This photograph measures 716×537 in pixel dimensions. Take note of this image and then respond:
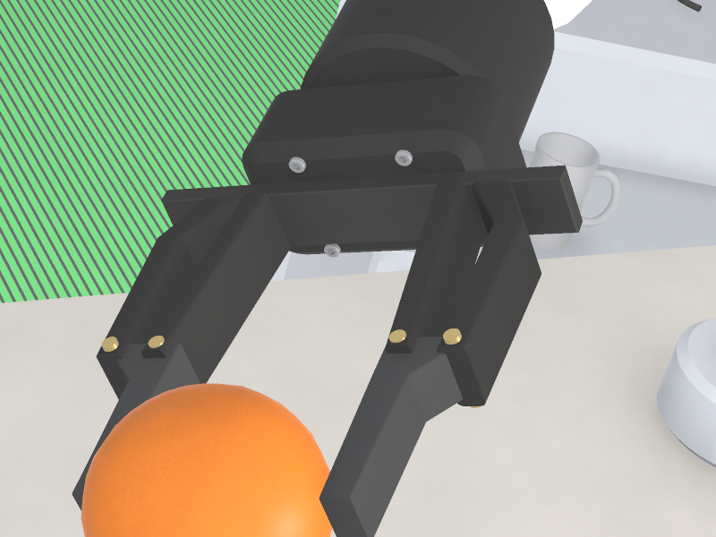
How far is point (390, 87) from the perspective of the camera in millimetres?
567

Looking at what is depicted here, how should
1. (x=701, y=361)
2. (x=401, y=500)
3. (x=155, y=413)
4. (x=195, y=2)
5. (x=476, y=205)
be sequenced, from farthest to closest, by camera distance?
1. (x=195, y=2)
2. (x=701, y=361)
3. (x=401, y=500)
4. (x=476, y=205)
5. (x=155, y=413)

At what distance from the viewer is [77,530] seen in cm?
70.6

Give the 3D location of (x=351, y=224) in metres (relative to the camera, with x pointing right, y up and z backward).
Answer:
(-0.002, 0.013, -0.562)

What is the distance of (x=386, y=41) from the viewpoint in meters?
0.567

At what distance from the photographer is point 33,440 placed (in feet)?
2.430

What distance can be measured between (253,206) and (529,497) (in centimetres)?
27.0

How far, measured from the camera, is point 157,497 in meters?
0.445

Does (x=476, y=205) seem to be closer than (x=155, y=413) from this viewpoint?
No

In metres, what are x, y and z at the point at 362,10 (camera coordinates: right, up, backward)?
(0.002, 0.079, -0.584)

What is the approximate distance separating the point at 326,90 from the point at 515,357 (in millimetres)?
313

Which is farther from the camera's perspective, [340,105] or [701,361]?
[701,361]

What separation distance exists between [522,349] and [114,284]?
5.103 feet

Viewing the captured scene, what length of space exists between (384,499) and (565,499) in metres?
0.329

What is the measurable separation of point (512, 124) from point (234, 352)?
282mm

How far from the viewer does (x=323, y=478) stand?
0.464m

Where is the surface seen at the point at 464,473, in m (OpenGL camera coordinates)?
(0.043, -0.084, -0.787)

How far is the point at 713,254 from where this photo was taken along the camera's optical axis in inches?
38.72

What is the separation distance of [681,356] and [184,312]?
362 millimetres

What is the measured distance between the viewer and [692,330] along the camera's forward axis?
852 mm

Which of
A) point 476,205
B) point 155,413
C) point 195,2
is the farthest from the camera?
point 195,2

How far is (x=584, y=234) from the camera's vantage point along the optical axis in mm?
2150

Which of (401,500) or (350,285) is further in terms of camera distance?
(350,285)
